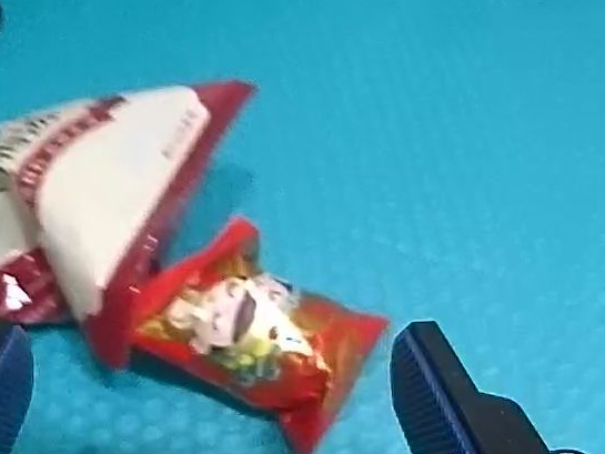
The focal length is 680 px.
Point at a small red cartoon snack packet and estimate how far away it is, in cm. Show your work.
Position in the image: (266, 342)
Edges: (167, 267), (348, 391)
Span in pixels = √((348 - 167)² + (391 - 267)²) = 219 px
Real span ≈ 5.9 cm
Depth = focal length × real span / span in pixels = 680 × 5.9 / 219 = 18.3 cm
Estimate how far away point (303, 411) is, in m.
0.17
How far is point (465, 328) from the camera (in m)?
0.19
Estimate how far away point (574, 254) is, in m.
0.20
